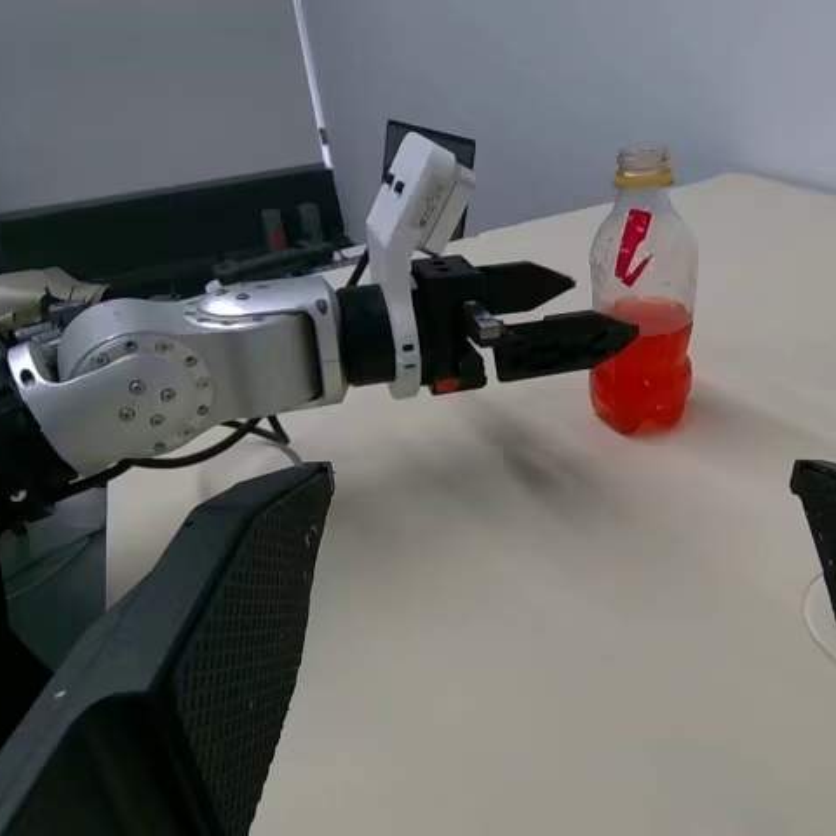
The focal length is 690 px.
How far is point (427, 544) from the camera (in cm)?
32.4
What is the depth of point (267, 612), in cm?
7.7
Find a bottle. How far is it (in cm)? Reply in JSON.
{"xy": [645, 248], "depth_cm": 34.8}
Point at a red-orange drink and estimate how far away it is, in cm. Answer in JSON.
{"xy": [640, 391], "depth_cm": 38.0}
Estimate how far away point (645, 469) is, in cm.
36.4
